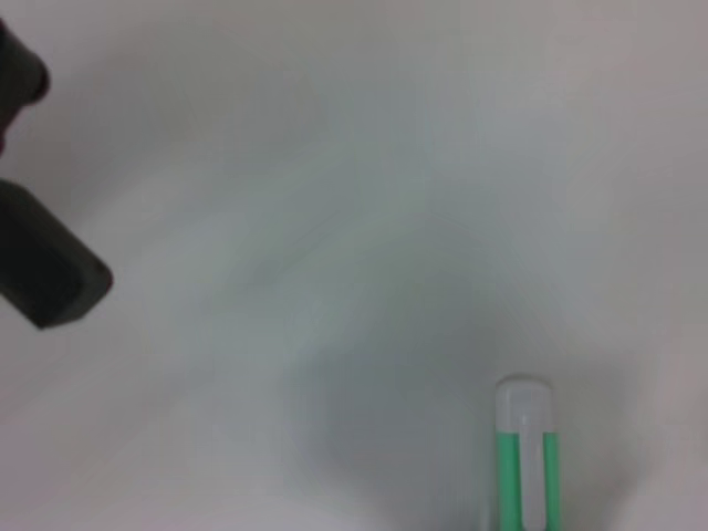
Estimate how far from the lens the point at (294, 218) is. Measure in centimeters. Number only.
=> 19.2
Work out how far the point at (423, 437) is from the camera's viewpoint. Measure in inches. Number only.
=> 7.4
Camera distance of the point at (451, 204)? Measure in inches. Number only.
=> 7.5
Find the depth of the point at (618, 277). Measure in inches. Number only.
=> 7.4
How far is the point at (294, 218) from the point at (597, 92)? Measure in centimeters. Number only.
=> 9.3
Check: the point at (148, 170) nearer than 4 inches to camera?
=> No.
